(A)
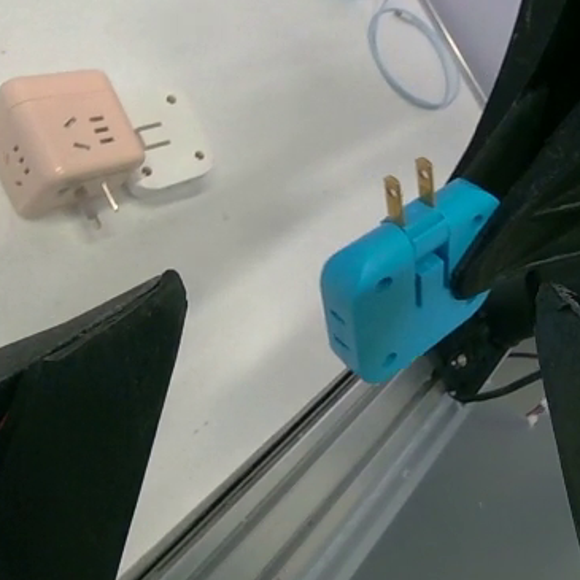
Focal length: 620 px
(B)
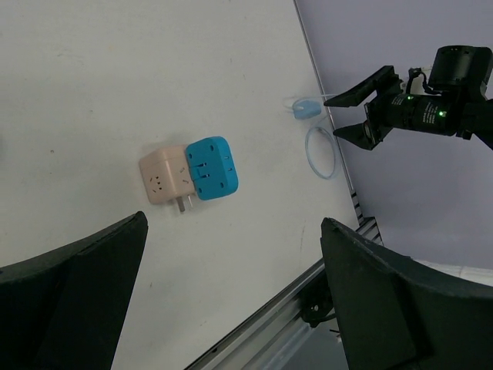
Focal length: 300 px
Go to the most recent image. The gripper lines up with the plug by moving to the left.
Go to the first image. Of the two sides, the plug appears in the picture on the right.
